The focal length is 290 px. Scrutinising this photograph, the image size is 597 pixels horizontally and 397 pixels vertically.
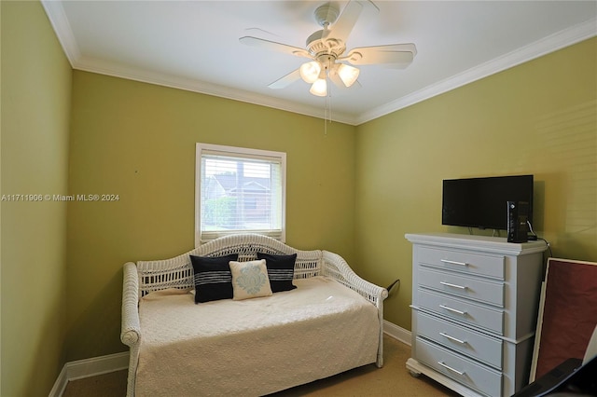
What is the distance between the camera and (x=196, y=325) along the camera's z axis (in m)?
1.96

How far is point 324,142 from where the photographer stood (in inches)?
140

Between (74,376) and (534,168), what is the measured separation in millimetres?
3841

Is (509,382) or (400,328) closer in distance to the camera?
(509,382)

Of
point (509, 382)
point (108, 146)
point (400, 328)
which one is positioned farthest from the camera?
point (400, 328)

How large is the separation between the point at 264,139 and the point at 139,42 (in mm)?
1395

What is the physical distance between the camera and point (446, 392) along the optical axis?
7.19 feet

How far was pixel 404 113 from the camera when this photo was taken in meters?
3.11

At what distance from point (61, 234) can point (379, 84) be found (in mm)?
2894

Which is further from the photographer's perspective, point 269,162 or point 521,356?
point 269,162

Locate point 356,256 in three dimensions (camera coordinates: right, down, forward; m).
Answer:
(0.74, 0.74, 3.70)

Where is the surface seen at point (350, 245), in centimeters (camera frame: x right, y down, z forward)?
(66, 60, 370)

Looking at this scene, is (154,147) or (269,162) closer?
(154,147)

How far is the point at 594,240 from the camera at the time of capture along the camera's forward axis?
5.97 feet

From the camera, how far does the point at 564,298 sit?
1813 mm

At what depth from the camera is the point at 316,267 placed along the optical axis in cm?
328

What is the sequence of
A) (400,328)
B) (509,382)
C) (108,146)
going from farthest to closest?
(400,328) → (108,146) → (509,382)

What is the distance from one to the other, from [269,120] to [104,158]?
5.19 feet

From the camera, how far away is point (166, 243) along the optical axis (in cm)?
266

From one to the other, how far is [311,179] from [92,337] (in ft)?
8.27

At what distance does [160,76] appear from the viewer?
8.57 ft

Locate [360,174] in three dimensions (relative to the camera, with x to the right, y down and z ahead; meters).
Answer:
(0.78, -0.30, 3.69)

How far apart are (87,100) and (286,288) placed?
2.36 m
